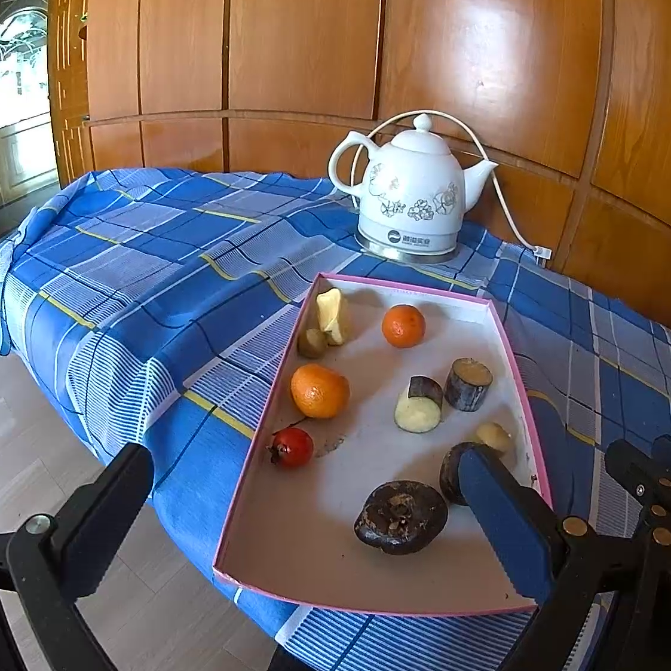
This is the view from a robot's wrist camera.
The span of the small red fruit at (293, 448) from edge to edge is 3 centimeters.
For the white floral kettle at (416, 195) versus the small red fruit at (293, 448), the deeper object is the white floral kettle.
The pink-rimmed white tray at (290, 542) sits 19 centimeters from the camera.
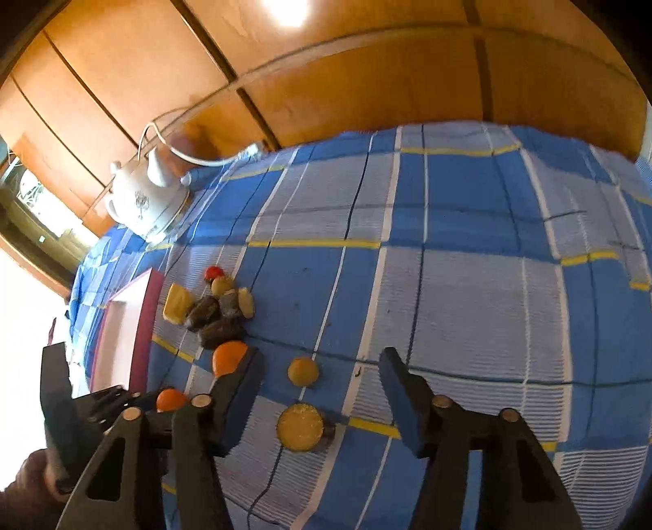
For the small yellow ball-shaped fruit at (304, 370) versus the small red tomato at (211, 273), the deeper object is the small red tomato.
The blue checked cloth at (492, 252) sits 18 centimeters from the camera.
